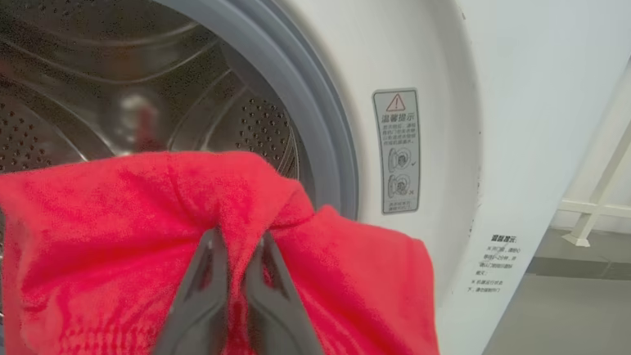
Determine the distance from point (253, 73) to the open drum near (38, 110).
about 421 millimeters
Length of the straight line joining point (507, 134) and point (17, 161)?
about 569 millimeters
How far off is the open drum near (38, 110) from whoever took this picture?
about 475 millimeters
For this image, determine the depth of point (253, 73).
about 220 millimeters
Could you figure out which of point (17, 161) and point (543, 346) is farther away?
point (543, 346)
